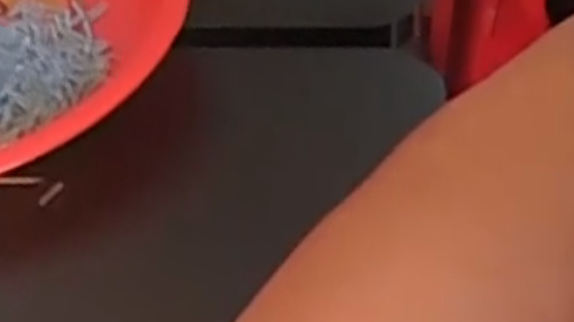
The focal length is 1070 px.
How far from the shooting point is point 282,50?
0.47m

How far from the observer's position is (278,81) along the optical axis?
1.536ft

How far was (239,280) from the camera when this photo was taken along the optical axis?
0.50 meters

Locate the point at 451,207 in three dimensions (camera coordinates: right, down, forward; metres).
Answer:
(0.042, 0.012, 0.286)

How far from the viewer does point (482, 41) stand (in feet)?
4.47

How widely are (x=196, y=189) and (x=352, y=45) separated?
9.4cm

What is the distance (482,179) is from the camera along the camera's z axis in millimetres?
290

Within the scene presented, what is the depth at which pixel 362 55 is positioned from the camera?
0.47 metres

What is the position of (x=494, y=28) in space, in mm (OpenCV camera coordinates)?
(256, -165, 1354)

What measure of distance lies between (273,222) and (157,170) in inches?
2.39

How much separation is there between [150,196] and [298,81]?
0.272 feet

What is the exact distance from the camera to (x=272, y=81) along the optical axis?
0.47m

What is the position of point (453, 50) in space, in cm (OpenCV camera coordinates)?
(20.7, -13.9, 136.1)

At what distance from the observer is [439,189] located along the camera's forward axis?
11.47 inches

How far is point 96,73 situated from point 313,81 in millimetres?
96

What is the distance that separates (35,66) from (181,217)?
97 mm

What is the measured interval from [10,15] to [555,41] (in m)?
0.24

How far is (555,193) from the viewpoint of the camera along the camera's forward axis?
0.932 ft
